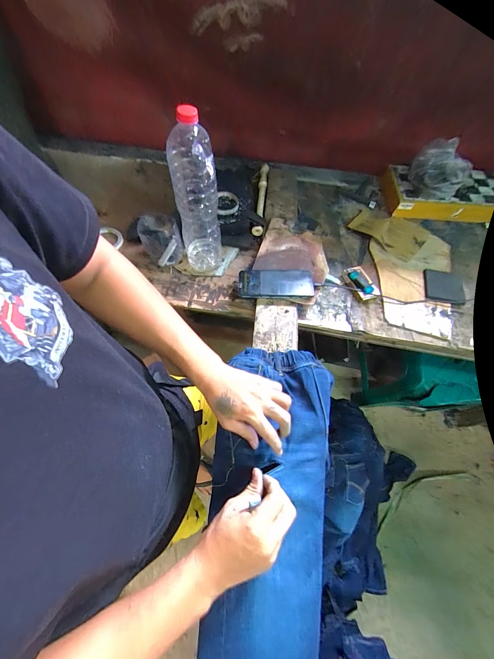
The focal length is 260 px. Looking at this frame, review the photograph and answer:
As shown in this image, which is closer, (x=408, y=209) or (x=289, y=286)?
(x=289, y=286)

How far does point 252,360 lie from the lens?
1.635 feet

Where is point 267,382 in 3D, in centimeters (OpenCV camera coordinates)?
(3.5, 8.7, 42.9)

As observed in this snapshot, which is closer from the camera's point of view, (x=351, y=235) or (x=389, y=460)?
(x=351, y=235)

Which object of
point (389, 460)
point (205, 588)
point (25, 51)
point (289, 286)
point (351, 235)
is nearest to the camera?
point (205, 588)

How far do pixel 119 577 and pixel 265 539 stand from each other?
0.170 m

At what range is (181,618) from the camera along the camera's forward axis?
27.9 centimetres

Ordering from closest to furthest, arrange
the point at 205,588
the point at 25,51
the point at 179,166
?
the point at 205,588, the point at 179,166, the point at 25,51

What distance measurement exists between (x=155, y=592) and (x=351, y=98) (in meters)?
1.149

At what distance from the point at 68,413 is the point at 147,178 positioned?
89.6 cm

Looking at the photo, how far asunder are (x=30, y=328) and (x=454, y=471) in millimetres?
1747

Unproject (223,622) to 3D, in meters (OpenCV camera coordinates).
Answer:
(-0.031, 0.386, 0.343)

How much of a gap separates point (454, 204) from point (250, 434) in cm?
88.3

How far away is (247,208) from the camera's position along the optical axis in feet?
2.447

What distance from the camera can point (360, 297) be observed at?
2.078 feet

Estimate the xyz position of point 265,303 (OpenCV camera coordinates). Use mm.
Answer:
(43, -60, 595)

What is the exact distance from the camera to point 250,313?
1.988 ft

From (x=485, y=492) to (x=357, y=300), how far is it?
4.548 ft

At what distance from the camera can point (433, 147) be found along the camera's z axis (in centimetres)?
74.3

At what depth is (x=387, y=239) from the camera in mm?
738

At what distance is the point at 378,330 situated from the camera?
602 millimetres

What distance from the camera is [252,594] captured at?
1.171 feet

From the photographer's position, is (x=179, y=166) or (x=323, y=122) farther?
(x=323, y=122)
